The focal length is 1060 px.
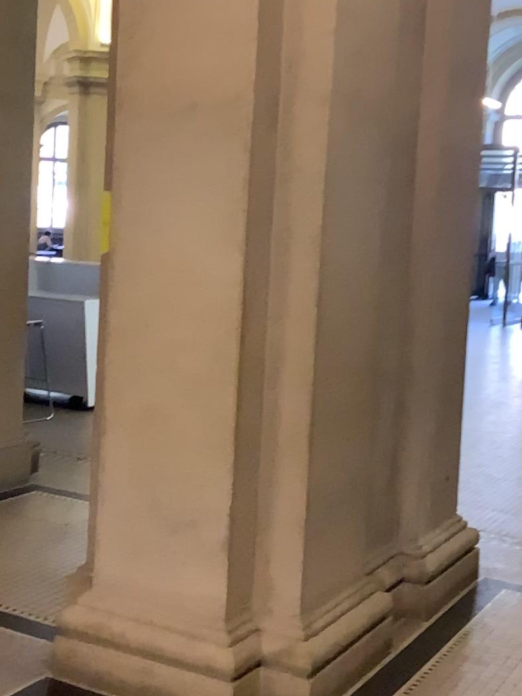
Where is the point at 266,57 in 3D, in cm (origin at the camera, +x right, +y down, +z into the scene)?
(2, -93, 337)

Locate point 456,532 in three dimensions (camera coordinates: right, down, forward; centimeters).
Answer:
(86, 81, 474)

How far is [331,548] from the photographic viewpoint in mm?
3786

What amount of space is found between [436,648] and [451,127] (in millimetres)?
2066

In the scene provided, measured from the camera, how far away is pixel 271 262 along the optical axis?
3.44 meters

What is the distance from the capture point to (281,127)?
134 inches

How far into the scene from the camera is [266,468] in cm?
346

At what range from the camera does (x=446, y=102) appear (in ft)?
14.1

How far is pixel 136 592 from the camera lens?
11.8 feet

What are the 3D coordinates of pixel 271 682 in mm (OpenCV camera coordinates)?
(33, 1066, 3460)

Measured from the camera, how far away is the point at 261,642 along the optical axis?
347 centimetres

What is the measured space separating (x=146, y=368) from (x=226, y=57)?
1.04 metres

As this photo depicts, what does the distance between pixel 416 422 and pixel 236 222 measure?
1.45 meters

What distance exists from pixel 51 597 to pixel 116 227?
163cm

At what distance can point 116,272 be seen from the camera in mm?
3563

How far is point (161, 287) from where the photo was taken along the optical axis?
11.4 ft
